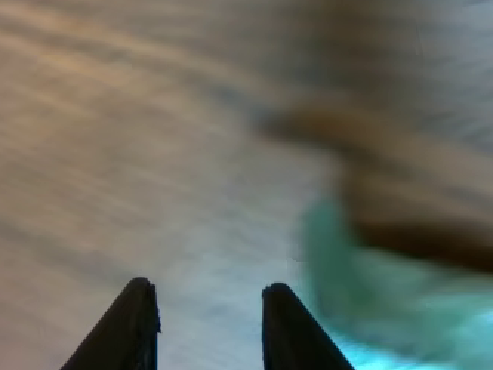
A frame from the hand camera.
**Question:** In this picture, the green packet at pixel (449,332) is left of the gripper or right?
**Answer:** right

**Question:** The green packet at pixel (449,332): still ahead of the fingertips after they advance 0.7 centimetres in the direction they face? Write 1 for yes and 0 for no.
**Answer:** 1

